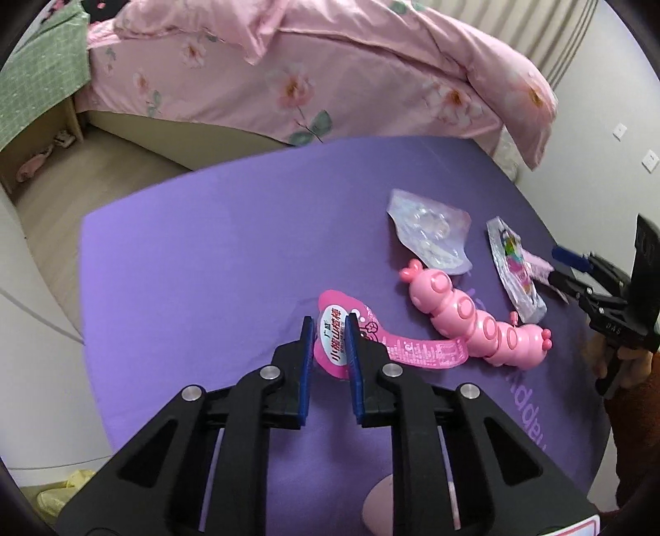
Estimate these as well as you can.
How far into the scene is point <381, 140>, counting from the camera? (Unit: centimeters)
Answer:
26.1 centimeters
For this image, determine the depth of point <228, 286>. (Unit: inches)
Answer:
5.7 inches
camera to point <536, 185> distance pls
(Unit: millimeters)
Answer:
1262 millimeters
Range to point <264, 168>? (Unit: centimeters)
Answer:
19.8 centimeters
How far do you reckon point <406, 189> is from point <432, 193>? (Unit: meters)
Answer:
0.031 meters
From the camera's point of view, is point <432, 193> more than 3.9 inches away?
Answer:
Yes
